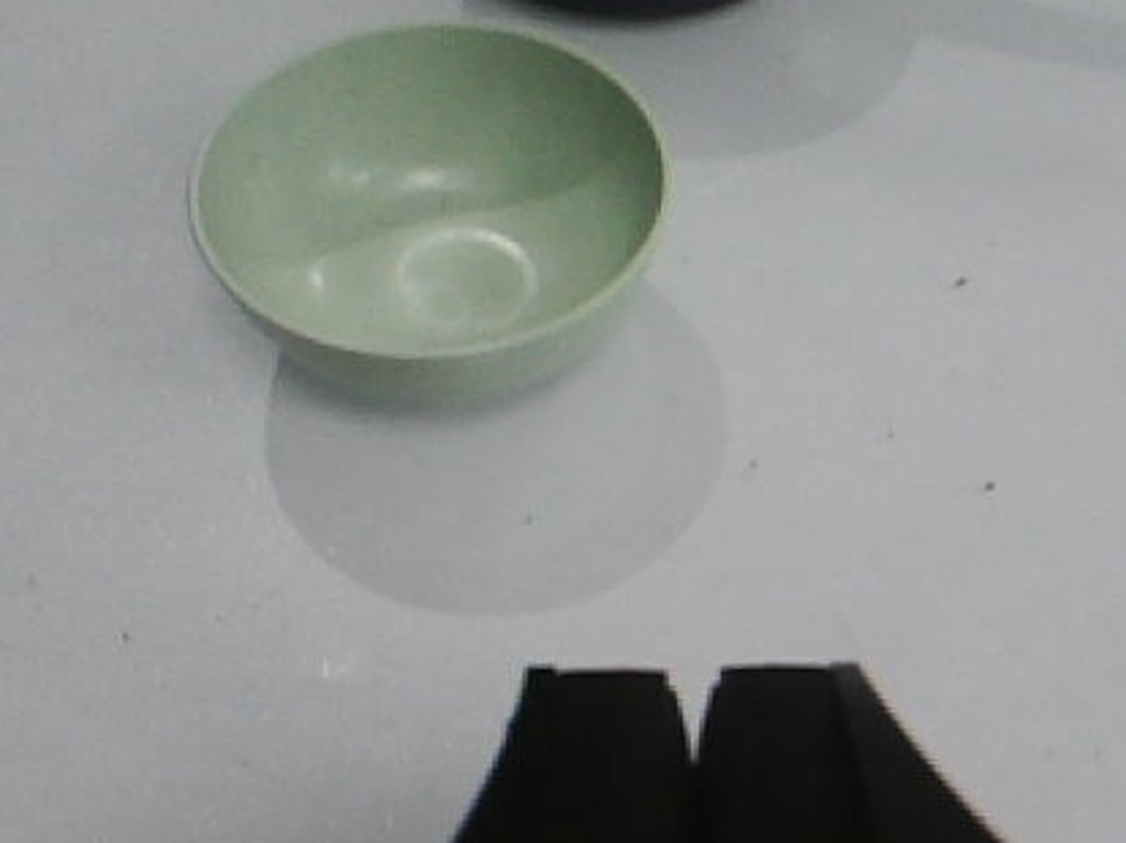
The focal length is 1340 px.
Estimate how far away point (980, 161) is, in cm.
47.7
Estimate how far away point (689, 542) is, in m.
0.381
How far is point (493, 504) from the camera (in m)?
0.385
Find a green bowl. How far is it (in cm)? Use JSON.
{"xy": [433, 199], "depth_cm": 45.5}
